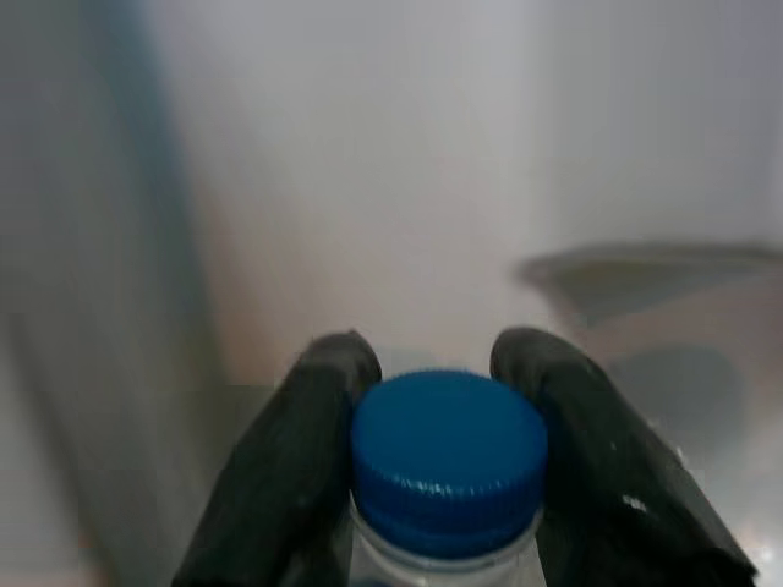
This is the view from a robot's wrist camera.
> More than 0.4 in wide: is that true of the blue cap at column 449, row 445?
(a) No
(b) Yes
b
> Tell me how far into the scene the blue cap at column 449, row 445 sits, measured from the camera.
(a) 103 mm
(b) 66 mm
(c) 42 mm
b
